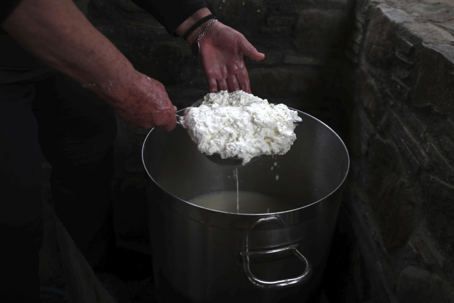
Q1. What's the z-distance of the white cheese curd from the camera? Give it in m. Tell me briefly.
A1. Looks like 1.080 metres.

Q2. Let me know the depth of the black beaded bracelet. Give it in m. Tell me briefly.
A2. Roughly 1.220 metres.

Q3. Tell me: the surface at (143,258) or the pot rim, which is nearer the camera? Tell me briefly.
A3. The pot rim, I think.

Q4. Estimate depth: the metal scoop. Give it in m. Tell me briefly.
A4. Looks like 1.107 metres.

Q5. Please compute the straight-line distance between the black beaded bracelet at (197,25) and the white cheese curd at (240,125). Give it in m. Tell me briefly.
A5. ~0.265 metres

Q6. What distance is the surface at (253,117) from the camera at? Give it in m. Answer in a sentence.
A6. That's 1.093 metres.

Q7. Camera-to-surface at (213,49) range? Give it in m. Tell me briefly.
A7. Approximately 1.241 metres.

